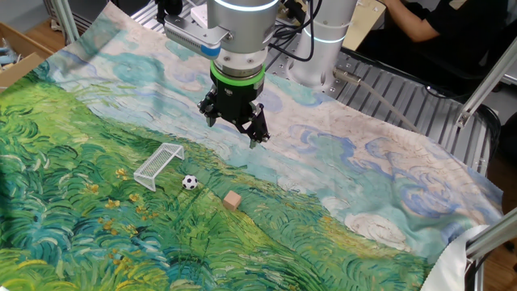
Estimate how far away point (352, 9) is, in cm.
96.3
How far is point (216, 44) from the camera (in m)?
0.524
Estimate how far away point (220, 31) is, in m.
0.503
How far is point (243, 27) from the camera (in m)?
0.486
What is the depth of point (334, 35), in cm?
100.6
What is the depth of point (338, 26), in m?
0.985
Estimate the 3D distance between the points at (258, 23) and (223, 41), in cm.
5.8
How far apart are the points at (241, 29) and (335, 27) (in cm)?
57.0
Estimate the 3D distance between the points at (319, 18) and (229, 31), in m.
0.553
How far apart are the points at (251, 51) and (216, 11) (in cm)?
7.3
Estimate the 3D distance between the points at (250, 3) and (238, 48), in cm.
7.3
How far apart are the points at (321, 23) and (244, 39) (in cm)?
54.8
